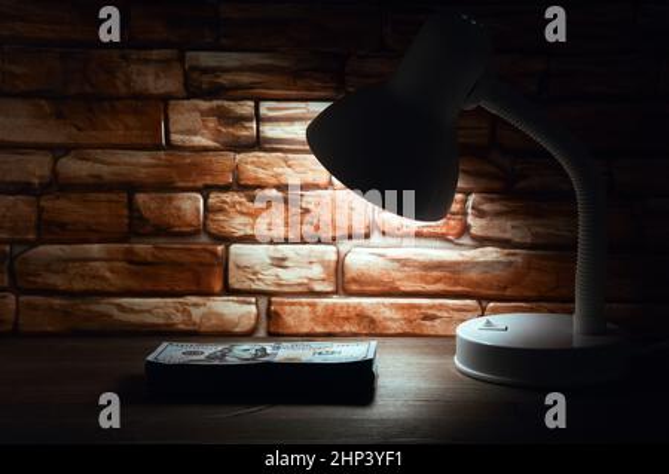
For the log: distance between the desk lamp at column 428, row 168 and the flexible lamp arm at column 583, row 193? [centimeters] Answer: about 13.8 cm
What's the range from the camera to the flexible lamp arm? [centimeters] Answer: about 75.0 cm
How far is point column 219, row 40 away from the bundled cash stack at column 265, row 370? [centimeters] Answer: about 30.4 cm
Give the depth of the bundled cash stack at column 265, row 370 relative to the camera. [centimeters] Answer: about 73.8 cm
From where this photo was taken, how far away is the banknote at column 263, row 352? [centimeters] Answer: about 77.8 cm
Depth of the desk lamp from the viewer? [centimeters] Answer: about 67.8 cm
